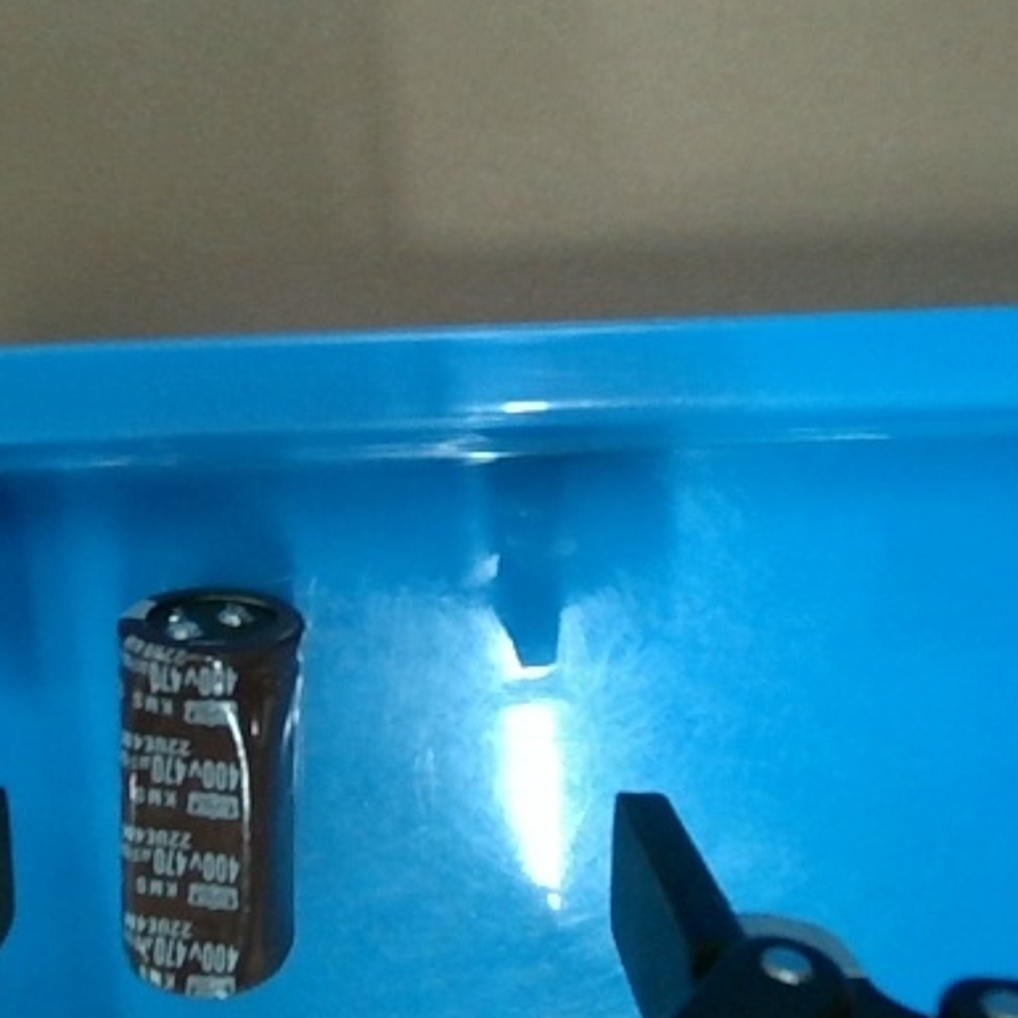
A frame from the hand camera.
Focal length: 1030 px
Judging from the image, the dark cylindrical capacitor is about 67 millimetres long.
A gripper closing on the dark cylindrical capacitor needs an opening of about 27 millimetres.
